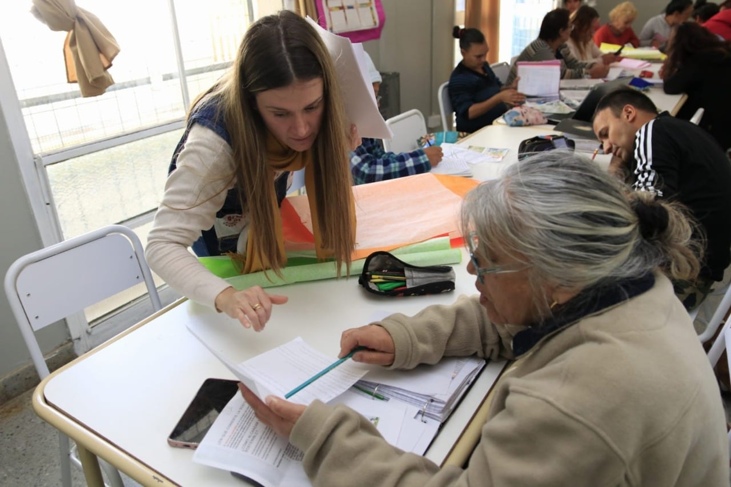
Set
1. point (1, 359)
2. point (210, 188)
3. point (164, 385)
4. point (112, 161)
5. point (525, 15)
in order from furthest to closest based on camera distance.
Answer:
point (525, 15) → point (112, 161) → point (1, 359) → point (210, 188) → point (164, 385)

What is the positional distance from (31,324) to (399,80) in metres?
3.75

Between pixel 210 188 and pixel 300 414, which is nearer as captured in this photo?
pixel 300 414

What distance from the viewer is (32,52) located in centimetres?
204

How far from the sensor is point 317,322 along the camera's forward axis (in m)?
1.20

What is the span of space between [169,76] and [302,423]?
7.75 ft

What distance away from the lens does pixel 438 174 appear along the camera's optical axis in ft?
6.44

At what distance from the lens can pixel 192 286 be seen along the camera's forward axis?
3.84 feet

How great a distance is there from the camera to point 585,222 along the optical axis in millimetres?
680

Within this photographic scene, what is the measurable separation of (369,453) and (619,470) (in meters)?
0.33

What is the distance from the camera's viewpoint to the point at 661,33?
6.23 meters

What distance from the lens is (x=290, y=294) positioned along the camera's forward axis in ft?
4.37

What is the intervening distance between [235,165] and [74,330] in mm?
1534

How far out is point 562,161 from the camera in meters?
0.76

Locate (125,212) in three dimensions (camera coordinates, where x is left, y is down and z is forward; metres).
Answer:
(1.19, -0.16, 2.59)

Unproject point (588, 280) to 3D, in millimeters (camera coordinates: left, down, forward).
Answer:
(-294, 49, 686)

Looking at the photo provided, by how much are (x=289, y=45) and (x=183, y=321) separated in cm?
68

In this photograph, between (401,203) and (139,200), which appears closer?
(401,203)

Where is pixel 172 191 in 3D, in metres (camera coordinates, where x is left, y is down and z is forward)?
(0.44, -0.12, 1.19)

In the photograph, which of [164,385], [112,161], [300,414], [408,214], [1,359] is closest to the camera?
[300,414]

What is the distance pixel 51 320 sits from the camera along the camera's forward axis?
4.34ft

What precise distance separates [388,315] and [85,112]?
6.08ft

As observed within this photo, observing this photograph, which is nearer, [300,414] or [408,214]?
[300,414]
